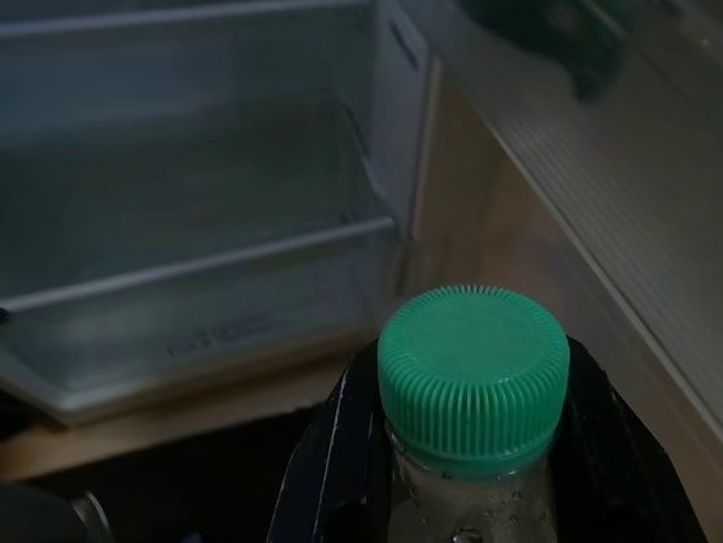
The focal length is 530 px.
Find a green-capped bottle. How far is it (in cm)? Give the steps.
Location: (471, 356)
Edges: (391, 431), (554, 431)
Size in the image = 554 - 391 = 163 px
True size ≈ 2.3 cm
Distance from the camera = focal length × true size / size in the image = 530 × 2.3 / 163 = 7.5 cm
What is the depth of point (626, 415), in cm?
7.6
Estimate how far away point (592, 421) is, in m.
0.07
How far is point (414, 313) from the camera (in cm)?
7.9
